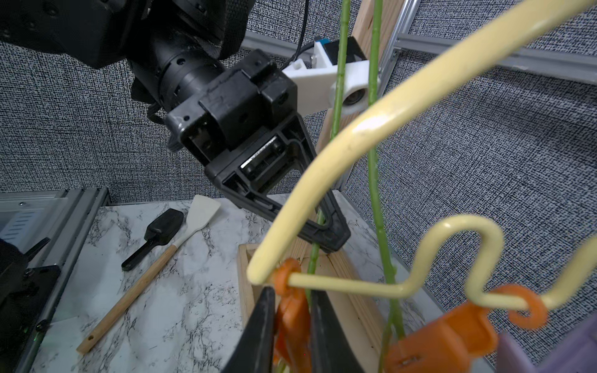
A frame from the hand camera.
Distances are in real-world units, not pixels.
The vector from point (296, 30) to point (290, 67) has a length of 45.6 cm.
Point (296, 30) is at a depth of 51.5 cm.
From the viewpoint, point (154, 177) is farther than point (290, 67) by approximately 43.2 cm.
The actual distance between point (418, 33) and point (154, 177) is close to 80.8 cm.
